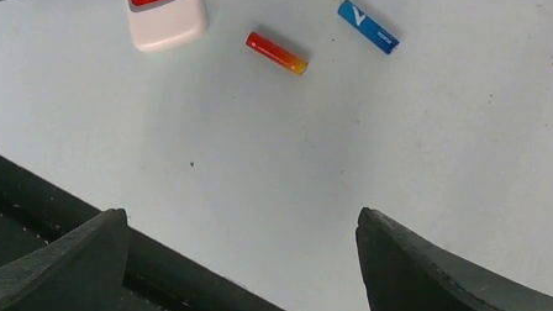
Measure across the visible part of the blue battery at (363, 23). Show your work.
Actual span ≈ 4.3 cm
Edge pixels: (340, 4), (394, 48)
Apparent span = sqrt((394 - 340)^2 + (48 - 4)^2) = 70 px
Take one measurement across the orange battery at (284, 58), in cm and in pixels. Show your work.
Actual span ≈ 4.2 cm
Edge pixels: (249, 38), (304, 69)
Apparent span = sqrt((304 - 249)^2 + (69 - 38)^2) = 63 px
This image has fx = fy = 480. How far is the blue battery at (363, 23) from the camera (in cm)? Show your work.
Distance = focal length * actual span / apparent span = 480 * 4.3 / 70 = 29.5 cm
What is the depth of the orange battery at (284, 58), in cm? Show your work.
Distance = focal length * actual span / apparent span = 480 * 4.2 / 63 = 32.0 cm
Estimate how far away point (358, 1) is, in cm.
30.6
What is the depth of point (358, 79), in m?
0.306
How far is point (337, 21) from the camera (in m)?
0.309
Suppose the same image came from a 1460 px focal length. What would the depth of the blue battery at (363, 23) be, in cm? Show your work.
Distance = focal length * actual span / apparent span = 1460 * 4.3 / 70 = 89.7 cm
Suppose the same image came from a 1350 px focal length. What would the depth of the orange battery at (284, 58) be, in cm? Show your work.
Distance = focal length * actual span / apparent span = 1350 * 4.2 / 63 = 90.0 cm
